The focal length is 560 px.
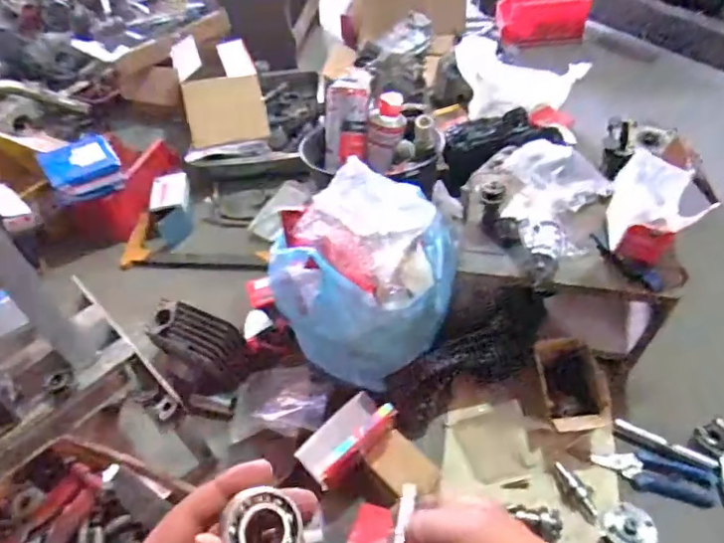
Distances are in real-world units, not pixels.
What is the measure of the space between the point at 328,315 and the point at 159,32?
1137mm

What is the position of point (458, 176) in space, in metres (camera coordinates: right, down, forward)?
(0.196, -0.192, 1.136)

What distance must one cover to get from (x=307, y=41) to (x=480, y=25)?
20.80 inches

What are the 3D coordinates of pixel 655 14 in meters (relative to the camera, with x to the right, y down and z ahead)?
(0.786, -0.688, 1.504)

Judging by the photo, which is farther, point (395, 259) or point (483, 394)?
point (483, 394)

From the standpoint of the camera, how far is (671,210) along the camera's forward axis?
2.151ft

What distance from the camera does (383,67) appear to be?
1.33 m

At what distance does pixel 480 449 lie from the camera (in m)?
0.81

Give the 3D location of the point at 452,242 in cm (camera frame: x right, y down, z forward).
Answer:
(16.4, -5.4, 102.6)

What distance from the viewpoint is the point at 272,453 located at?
81.3 cm

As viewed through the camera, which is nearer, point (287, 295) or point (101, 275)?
point (287, 295)

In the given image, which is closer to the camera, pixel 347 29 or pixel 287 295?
pixel 287 295

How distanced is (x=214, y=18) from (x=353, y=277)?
3.594 feet

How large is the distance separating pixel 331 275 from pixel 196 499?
13.66 inches

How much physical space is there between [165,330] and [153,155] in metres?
0.52

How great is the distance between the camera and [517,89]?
3.706 feet

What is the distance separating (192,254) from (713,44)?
4.527ft

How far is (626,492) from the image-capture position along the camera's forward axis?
0.74m

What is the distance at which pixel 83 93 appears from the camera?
157.9cm

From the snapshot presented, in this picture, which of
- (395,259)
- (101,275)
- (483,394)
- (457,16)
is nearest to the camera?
(395,259)

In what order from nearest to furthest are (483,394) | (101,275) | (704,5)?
(483,394), (101,275), (704,5)

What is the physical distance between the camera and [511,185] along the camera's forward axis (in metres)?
0.85

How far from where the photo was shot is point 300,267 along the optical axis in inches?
26.38
